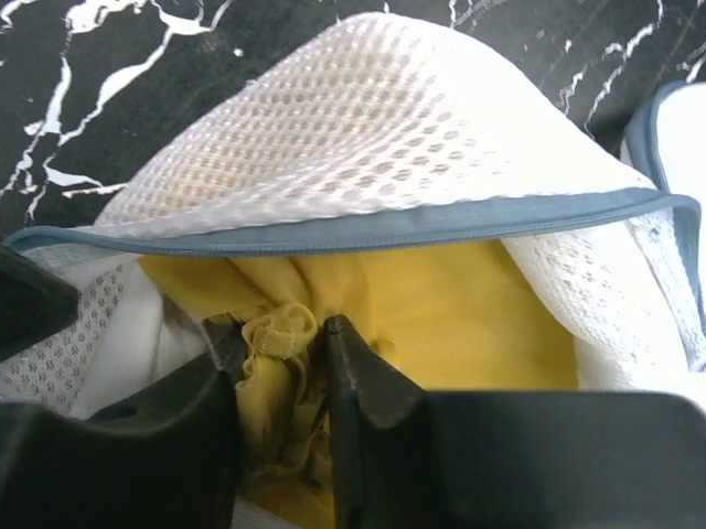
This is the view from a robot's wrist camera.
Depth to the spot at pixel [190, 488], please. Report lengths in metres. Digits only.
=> 0.065
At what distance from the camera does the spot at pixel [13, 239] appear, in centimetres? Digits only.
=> 11.1
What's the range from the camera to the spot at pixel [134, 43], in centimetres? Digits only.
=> 17.8
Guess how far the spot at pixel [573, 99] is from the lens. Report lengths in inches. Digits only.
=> 8.1
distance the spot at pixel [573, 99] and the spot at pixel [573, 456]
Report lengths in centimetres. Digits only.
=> 20.6
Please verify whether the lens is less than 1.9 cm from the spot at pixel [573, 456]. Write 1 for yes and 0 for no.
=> 0
